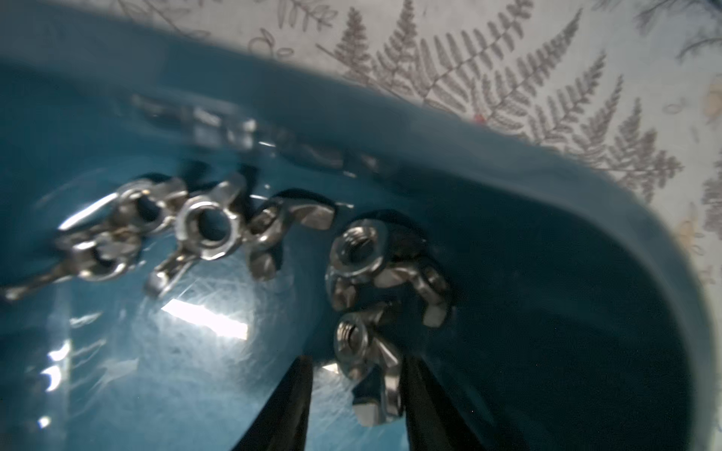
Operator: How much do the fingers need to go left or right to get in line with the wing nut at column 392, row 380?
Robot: 1.2 centimeters to the right.
